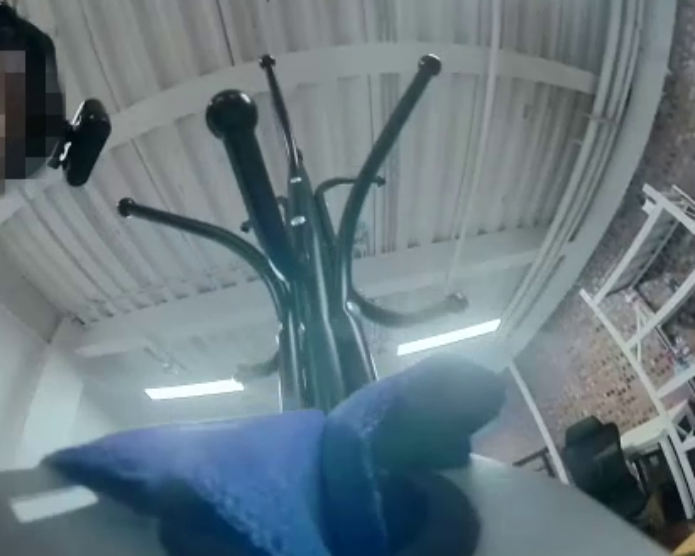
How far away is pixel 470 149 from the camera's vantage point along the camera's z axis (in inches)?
71.82

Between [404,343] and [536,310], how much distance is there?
2.03m

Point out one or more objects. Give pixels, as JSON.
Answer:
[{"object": "cloth", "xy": [273, 514]}, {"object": "pole", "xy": [320, 327]}]

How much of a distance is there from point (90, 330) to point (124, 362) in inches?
28.39

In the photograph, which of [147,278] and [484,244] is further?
[484,244]

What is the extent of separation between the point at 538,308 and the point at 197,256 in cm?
395.1

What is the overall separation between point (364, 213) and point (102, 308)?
2842 mm

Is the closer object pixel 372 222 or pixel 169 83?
pixel 169 83

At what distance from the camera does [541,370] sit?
9.677 feet

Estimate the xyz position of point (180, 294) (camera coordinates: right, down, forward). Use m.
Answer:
(-1.622, 0.147, 2.183)

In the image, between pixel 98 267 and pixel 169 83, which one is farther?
pixel 98 267

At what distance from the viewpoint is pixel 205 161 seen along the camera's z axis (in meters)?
1.48

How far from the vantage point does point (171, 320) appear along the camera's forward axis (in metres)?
2.04

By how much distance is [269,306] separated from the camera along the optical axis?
2.09 metres

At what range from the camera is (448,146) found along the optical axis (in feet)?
5.84

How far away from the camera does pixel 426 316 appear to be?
210mm

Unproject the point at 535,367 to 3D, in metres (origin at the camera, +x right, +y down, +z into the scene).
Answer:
(2.676, 1.217, 3.075)

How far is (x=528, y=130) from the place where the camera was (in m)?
1.77
